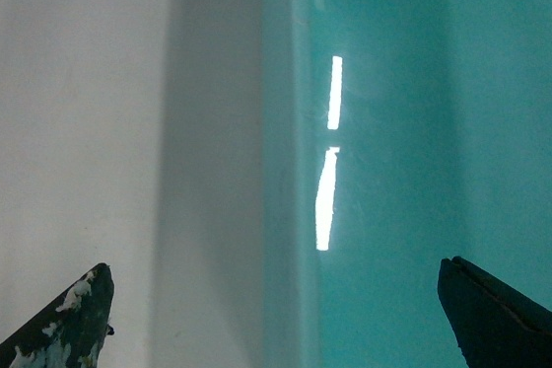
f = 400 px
Right now, the turquoise bin at (408, 49) is 0.156 m from the gripper tips.
